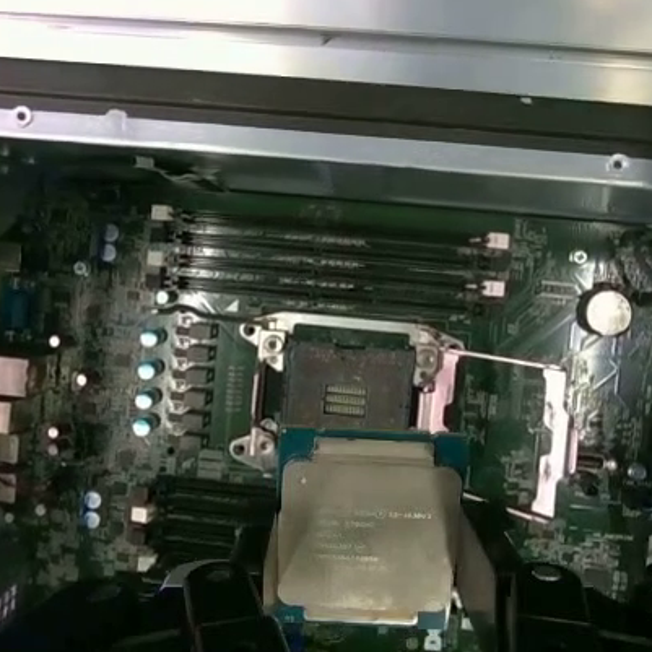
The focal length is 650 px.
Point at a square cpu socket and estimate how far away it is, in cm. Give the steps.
Pixel: (339, 386)
Edge pixels: (285, 383), (411, 392)
Span in the image = √((411 − 285)² + (392 − 383)²) = 126 px
Actual span ≈ 5.8 cm
Distance = focal length × actual span / span in the image = 650 × 5.8 / 126 = 29.9 cm
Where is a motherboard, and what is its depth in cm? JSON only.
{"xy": [194, 329], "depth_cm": 29.7}
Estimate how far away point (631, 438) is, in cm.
29.2
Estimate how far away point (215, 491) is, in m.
0.299
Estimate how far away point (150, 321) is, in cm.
30.3
